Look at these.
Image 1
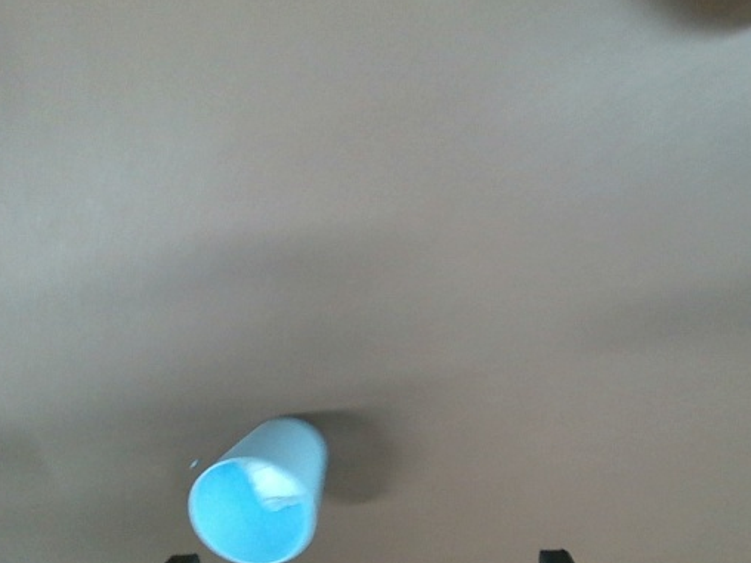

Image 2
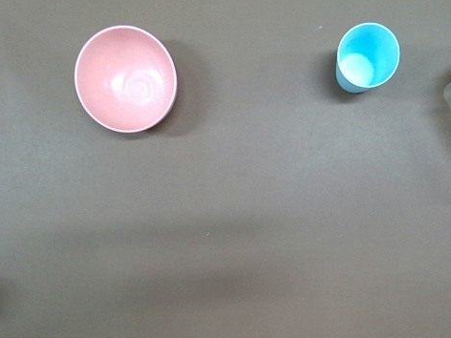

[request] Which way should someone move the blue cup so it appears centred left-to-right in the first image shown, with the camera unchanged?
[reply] right
